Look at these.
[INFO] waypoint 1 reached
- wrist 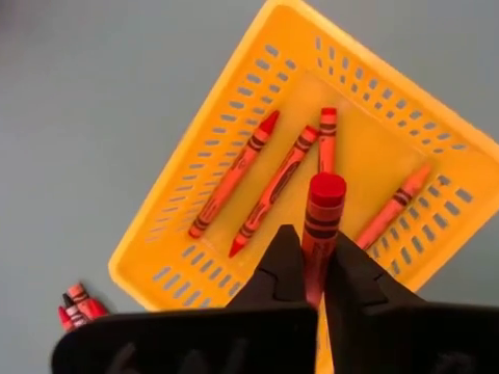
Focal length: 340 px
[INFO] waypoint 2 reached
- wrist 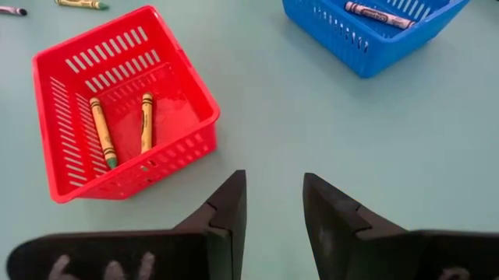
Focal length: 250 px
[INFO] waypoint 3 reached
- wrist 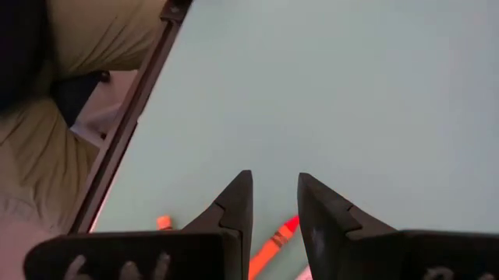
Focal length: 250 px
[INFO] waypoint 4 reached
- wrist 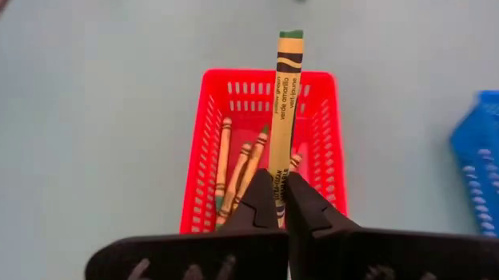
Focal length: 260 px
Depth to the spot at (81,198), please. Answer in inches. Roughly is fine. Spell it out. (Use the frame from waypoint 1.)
Ten inches

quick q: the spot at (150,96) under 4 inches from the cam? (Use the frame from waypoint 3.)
Nope

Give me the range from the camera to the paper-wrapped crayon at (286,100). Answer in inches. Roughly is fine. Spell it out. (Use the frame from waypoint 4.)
Three inches

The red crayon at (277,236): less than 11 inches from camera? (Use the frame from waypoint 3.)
Yep

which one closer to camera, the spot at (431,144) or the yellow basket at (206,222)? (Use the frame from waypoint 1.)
The spot at (431,144)

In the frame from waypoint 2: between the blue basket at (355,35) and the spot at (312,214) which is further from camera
The blue basket at (355,35)

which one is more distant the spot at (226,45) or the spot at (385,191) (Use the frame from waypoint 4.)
The spot at (226,45)

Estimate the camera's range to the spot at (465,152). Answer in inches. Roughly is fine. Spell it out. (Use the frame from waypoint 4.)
Nine inches

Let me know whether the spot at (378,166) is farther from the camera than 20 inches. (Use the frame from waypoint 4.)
Nope

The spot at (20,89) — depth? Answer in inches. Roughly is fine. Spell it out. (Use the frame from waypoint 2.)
Eleven inches

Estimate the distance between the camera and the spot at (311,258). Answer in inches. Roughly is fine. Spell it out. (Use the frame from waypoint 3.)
Three inches

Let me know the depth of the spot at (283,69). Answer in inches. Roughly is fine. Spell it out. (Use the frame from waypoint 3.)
Eight inches

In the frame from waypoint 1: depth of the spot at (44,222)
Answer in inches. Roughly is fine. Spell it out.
Ten inches

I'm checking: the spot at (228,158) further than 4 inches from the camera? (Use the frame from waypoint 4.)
Yep

